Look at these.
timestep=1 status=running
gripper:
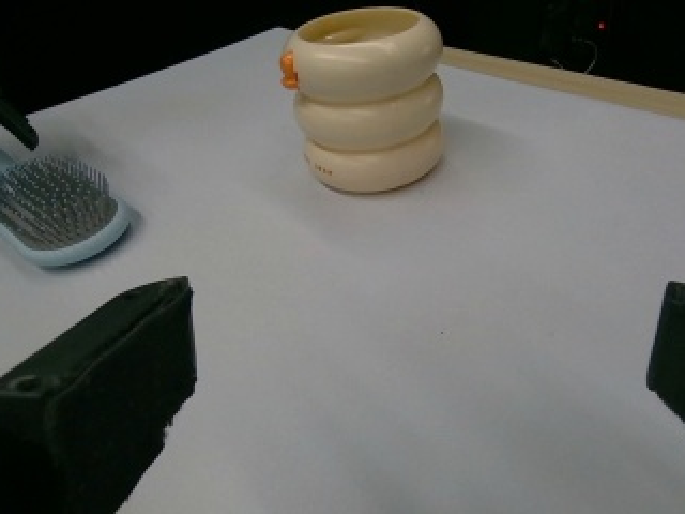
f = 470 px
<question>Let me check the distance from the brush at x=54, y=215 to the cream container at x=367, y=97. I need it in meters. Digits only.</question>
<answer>0.218</answer>
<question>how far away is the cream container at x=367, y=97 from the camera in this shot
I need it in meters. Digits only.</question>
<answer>0.275</answer>
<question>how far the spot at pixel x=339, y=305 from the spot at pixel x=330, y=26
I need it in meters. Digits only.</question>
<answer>0.197</answer>
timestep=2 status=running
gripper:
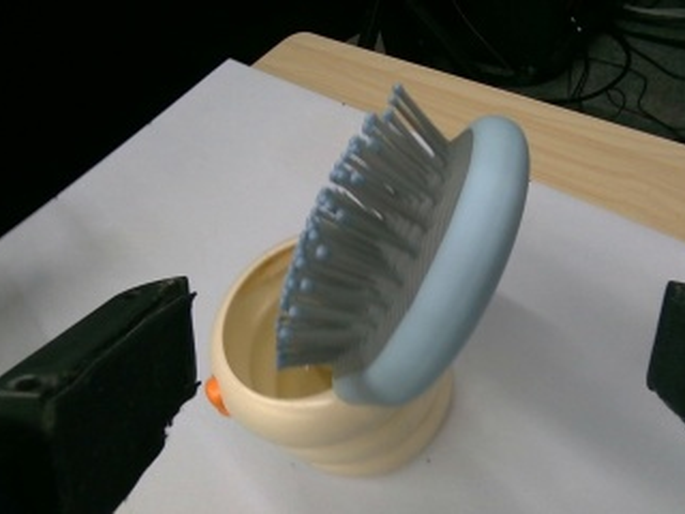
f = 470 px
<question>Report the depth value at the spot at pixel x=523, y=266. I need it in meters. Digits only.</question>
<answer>0.289</answer>
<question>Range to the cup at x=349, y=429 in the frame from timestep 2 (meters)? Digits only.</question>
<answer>0.187</answer>
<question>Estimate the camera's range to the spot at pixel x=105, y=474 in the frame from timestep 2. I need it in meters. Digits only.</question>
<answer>0.066</answer>
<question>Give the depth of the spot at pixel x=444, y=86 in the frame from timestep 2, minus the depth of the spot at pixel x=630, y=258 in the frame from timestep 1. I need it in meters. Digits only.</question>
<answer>0.205</answer>
